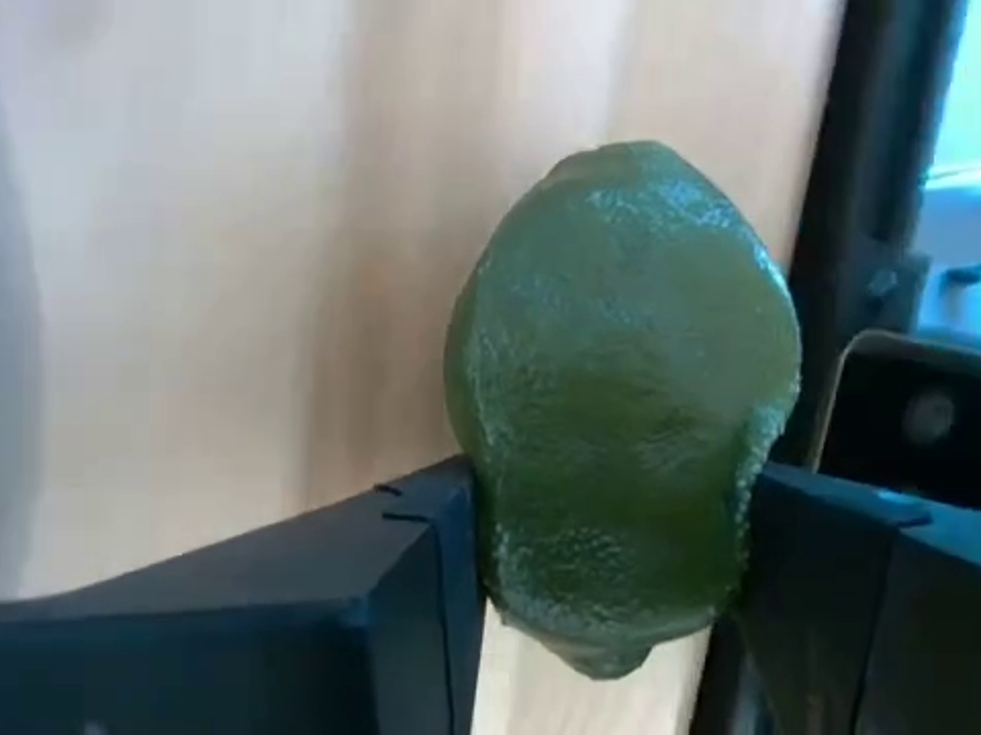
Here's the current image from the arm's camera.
### For a two-finger grasp, how wide is the green lime-like fruit? I need it in cm.
about 4.6 cm

### Report the longest visible dimension of the green lime-like fruit. I need it in cm.
about 7.3 cm

### Could you estimate how far the green lime-like fruit is from the camera? I need it in cm.
about 8.7 cm

